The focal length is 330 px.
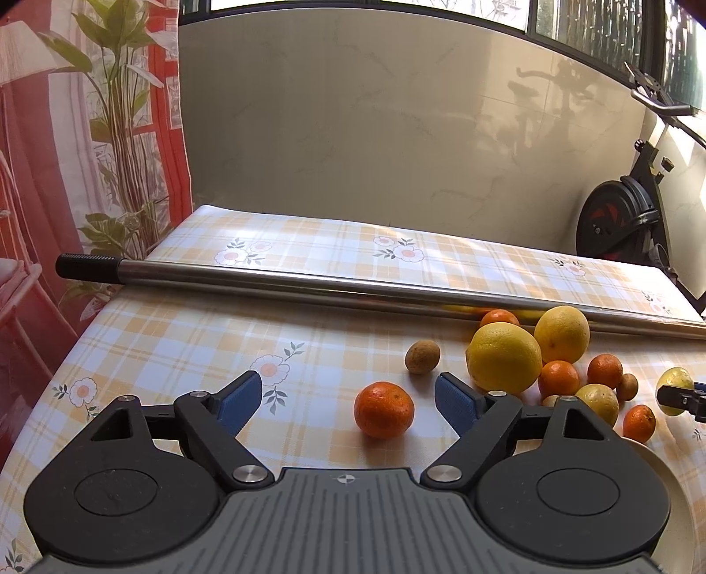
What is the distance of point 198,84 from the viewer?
1.126 m

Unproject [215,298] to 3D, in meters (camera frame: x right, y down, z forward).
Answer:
(-0.132, 0.000, 0.312)

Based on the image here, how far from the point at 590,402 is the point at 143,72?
95.7 cm

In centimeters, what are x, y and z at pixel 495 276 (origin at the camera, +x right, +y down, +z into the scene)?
(18.3, -2.7, 38.1)

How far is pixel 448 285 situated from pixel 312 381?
19.4cm

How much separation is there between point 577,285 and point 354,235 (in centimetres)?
32.3

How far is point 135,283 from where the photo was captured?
31.2 centimetres

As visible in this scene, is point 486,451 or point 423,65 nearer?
point 486,451

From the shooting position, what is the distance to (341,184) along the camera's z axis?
1391 mm

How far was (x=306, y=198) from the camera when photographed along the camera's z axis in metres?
1.439

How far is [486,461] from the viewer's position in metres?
0.065

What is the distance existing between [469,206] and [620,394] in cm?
130.1

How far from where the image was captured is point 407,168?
4.325 ft

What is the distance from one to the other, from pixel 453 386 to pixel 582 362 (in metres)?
0.250

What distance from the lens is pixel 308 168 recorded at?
1356 mm

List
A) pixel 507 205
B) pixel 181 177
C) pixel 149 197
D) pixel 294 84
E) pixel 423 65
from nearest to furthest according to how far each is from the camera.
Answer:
pixel 149 197
pixel 181 177
pixel 423 65
pixel 294 84
pixel 507 205

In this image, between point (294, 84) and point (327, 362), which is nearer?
point (327, 362)

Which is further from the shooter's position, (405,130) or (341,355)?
(405,130)

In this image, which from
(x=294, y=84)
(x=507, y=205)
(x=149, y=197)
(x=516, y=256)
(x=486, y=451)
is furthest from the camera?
(x=507, y=205)

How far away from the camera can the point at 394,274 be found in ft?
1.208

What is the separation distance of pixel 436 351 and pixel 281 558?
22.5cm

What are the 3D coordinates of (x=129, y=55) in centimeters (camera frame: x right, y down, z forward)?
(-48.5, -54.0, 45.8)

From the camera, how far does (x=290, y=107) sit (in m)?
1.193
